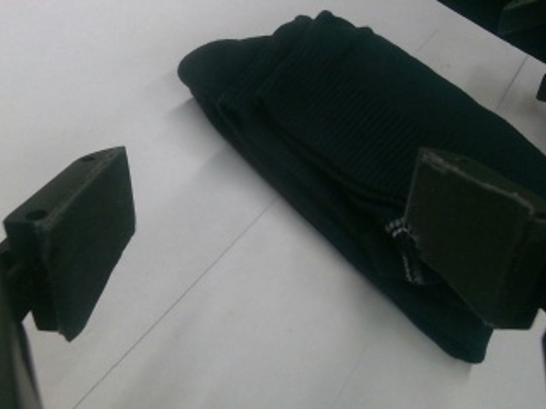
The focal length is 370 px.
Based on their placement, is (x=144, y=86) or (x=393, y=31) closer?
(x=144, y=86)

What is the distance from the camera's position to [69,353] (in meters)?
0.156

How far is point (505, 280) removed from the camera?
78mm

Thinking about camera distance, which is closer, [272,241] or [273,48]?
[272,241]

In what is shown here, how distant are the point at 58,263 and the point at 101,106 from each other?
193 mm

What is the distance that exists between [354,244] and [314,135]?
0.068 metres

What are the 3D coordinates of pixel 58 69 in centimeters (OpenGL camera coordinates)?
(-14.6, 9.3, -23.9)

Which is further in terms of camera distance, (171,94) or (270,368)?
(171,94)

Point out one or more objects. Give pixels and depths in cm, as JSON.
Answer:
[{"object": "black garment", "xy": [386, 145], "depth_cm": 22.8}]

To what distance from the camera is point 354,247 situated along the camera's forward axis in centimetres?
21.6

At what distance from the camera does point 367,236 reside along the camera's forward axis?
0.669ft

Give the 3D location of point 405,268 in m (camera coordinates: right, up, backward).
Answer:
(0.066, -0.032, -0.191)

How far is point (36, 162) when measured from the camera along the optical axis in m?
0.200

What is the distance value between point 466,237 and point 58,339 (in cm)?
16.6

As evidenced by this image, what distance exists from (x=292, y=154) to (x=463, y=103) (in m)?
0.128

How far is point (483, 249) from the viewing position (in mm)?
83

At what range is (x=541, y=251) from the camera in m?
0.074

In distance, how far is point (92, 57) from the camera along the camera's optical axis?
252 mm
